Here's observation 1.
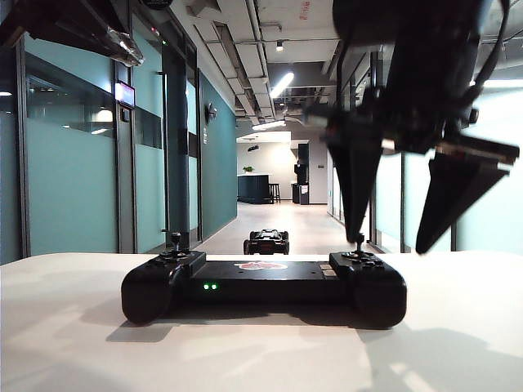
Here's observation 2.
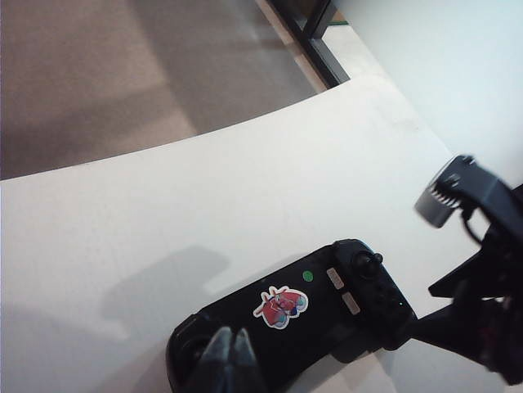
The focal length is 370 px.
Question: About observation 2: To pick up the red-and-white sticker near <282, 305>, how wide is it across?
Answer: ~3.5cm

